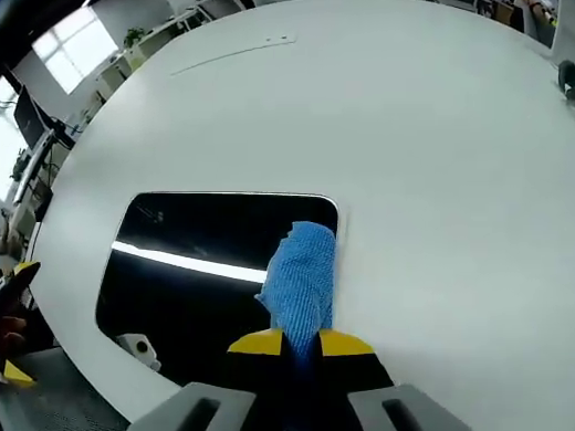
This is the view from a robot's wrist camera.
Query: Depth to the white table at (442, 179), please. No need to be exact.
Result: 6 inches
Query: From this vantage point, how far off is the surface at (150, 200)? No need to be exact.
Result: 8 inches
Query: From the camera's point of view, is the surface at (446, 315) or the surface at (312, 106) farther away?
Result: The surface at (312, 106)
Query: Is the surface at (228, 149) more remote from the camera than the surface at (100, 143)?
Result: No
